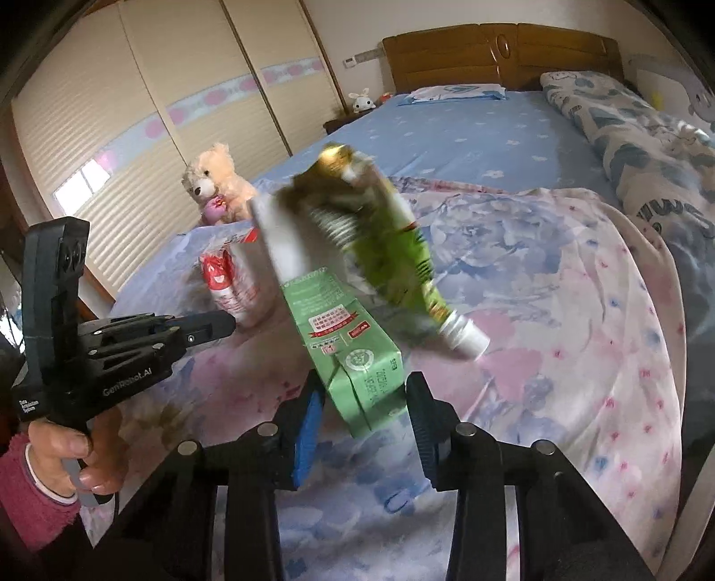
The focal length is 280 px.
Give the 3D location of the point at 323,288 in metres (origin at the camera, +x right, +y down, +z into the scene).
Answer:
(-0.021, -0.009, 0.144)

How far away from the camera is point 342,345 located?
0.11m

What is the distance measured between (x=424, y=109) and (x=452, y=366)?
57.37 inches

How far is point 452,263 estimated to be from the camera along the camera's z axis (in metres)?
0.20

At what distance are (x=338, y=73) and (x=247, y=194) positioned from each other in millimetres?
2213

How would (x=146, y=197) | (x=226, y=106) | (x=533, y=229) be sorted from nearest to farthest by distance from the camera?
(x=533, y=229) < (x=146, y=197) < (x=226, y=106)

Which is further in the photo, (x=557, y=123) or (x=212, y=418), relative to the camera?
(x=557, y=123)

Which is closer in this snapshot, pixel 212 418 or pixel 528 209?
pixel 212 418

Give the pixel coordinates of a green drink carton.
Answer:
(352,357)

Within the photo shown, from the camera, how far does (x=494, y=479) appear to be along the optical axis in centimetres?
5.4

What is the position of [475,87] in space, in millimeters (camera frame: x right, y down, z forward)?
(717, -1405, 1239)

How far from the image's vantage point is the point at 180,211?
120.1cm

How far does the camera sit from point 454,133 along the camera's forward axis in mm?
701

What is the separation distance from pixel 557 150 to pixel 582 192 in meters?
0.38

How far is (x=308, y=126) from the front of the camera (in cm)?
182.5

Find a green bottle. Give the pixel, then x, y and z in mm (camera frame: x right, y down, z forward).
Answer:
(393, 259), at (15, -24, 138)

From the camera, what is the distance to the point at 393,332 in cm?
17.0

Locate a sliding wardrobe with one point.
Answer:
(133, 133)

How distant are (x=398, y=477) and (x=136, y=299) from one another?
549mm

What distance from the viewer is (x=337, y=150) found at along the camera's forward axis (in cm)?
13.1
